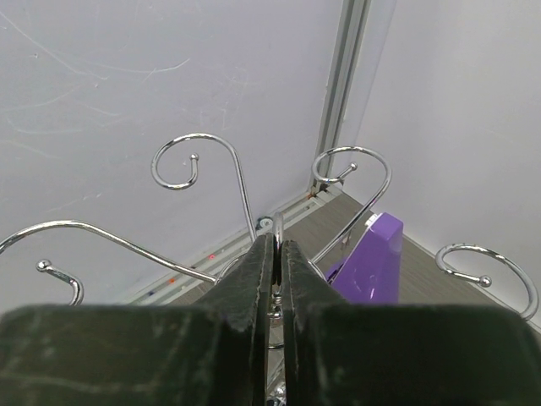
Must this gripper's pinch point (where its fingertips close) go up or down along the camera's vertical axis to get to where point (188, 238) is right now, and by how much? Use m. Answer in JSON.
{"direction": "down", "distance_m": 0.042}

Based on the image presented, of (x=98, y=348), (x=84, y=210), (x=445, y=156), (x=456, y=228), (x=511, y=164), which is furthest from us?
(x=456, y=228)

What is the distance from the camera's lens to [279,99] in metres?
0.565

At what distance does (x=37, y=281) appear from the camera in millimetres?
447

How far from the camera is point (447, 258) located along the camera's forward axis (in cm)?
62.2

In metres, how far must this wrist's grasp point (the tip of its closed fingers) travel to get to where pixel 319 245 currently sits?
0.485

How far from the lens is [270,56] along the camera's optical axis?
50.2 centimetres

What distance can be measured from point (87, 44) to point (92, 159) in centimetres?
12.3

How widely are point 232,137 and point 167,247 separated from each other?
20.2cm

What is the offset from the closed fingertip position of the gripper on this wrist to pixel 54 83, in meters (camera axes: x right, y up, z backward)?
(-0.201, 0.127, -0.192)

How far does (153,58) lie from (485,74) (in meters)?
0.413

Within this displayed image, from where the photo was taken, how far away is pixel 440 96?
1.708 ft

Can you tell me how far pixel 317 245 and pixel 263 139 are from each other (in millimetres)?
201

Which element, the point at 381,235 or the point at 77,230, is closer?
the point at 381,235

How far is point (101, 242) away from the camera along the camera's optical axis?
482 mm

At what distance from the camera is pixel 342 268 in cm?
43.4

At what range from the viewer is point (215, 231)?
0.643 m

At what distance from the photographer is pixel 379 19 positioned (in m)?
0.539

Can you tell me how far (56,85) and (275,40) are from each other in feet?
0.905

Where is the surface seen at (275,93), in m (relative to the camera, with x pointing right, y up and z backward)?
(0.007, 0.164, -0.549)

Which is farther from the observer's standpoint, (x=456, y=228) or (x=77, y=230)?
(x=456, y=228)

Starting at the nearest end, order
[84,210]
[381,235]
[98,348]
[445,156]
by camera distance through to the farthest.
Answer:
[98,348]
[381,235]
[84,210]
[445,156]

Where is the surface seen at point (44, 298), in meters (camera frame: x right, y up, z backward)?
(-0.287, -0.121, -0.471)

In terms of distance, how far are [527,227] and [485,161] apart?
0.364 ft

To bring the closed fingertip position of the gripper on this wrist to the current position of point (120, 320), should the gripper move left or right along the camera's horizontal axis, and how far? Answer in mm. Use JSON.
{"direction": "left", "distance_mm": 17}

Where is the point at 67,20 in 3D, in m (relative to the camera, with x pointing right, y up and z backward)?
(-0.176, 0.157, -0.320)

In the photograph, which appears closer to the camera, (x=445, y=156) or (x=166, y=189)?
(x=166, y=189)
